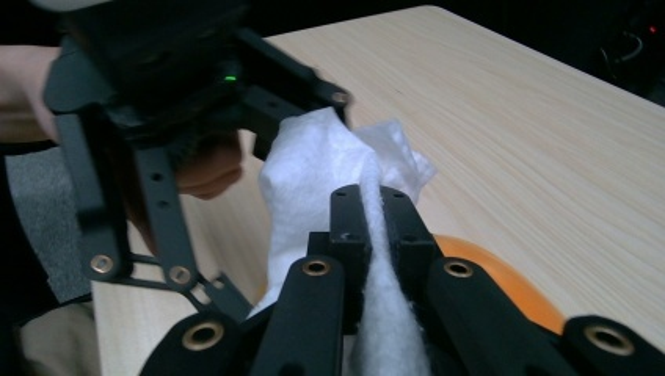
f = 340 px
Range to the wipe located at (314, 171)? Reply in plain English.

About 115 millimetres.

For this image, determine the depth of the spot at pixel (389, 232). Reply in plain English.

The depth is 88 millimetres.

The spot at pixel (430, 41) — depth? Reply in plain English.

523 millimetres or so.

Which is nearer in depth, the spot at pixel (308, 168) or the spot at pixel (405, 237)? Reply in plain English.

The spot at pixel (405, 237) is the nearer one.

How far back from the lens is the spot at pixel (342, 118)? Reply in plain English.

Looks like 147 millimetres.

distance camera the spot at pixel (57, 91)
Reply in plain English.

About 112 millimetres.

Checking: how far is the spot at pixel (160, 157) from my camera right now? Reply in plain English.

119 millimetres.

